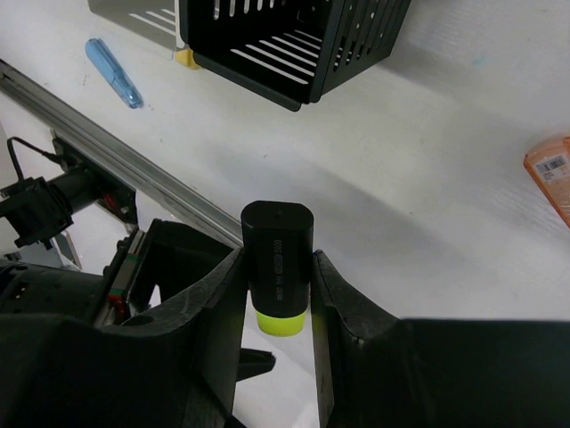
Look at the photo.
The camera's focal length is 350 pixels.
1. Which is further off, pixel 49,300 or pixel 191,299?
Pixel 49,300
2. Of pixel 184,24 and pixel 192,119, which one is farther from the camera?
Pixel 192,119
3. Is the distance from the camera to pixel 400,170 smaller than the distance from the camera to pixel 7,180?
Yes
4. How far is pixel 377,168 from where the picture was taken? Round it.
Roughly 28cm
